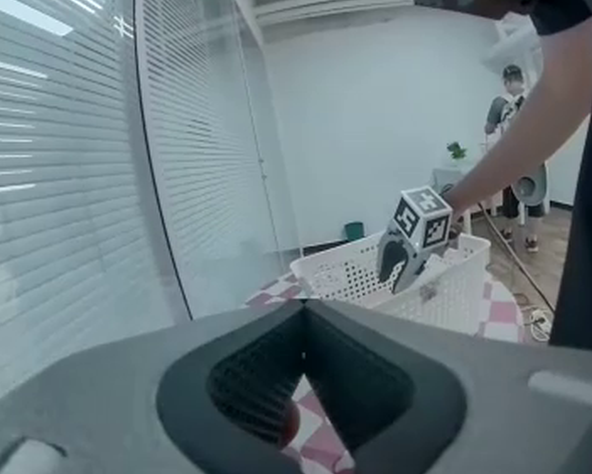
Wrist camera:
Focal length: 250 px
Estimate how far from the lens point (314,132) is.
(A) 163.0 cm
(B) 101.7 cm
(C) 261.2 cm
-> (C)
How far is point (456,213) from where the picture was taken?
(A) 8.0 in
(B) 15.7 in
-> (B)
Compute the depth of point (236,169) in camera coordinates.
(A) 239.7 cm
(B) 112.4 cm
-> (B)
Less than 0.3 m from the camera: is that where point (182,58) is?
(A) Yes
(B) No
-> (B)
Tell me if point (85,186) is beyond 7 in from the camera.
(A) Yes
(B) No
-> (A)
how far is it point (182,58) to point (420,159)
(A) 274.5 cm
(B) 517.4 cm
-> (A)
